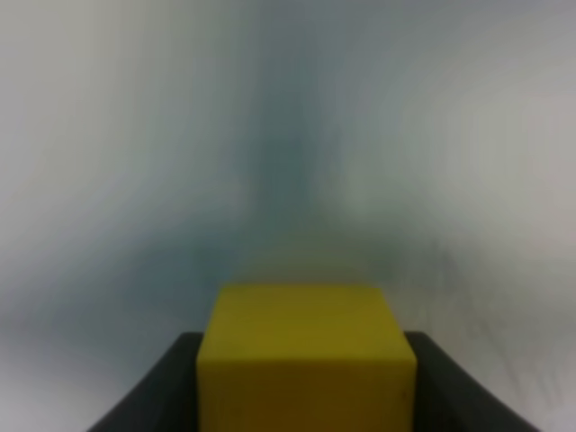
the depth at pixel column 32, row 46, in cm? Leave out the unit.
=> 13.8
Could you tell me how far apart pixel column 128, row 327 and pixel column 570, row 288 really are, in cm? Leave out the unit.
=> 12.2
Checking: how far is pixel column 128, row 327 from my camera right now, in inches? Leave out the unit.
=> 6.0
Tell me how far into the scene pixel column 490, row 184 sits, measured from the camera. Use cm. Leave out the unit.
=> 14.6
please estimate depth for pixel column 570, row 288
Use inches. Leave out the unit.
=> 6.0
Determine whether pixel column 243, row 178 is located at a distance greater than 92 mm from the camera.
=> Yes.
